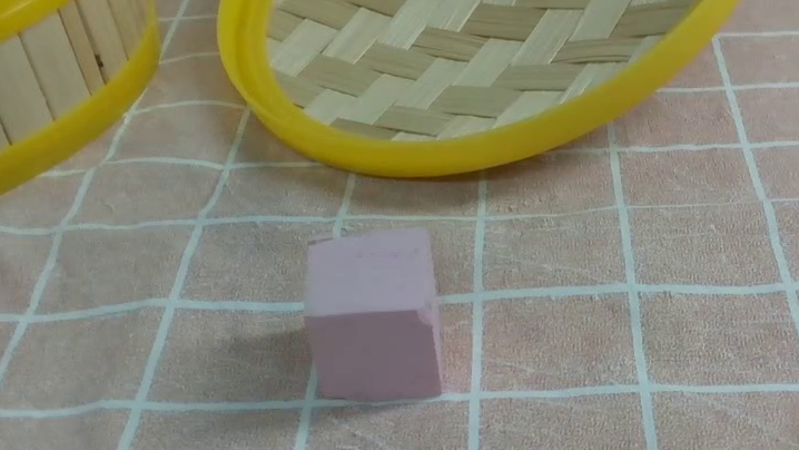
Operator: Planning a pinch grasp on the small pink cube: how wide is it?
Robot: 3.5 cm
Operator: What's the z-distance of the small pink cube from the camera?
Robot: 27.0 cm
